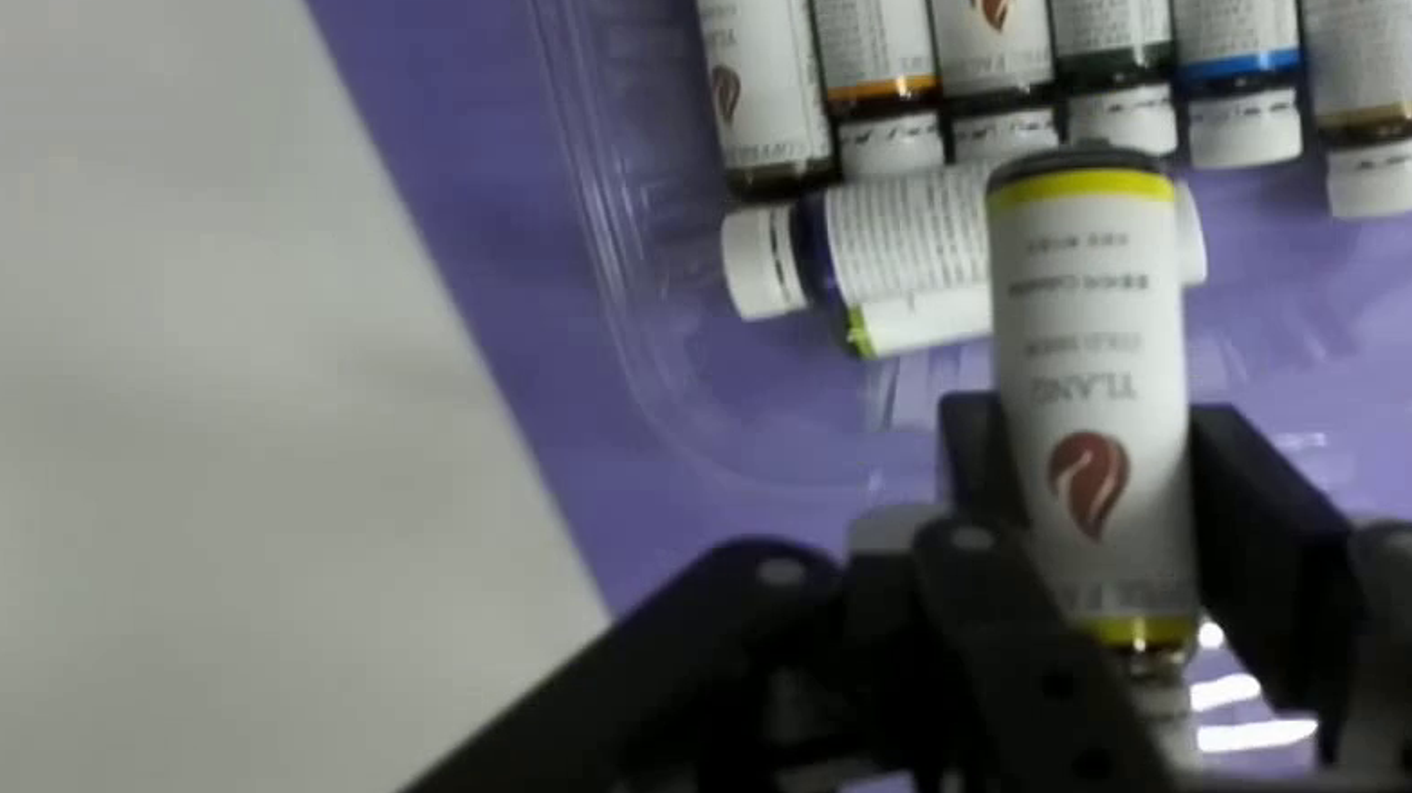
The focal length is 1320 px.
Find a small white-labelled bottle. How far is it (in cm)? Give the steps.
Pixel: (1088, 305)
Opposite edges: (1002, 415), (1188, 408)
Span in the image = sqrt((1188 - 1002)^2 + (415 - 408)^2) = 186 px
Physical span: about 2.3 cm
Depth = focal length * physical span / span in the image = 1320 * 2.3 / 186 = 16.3 cm
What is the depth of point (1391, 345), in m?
0.29
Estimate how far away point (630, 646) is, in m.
0.11
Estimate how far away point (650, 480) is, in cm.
31.7
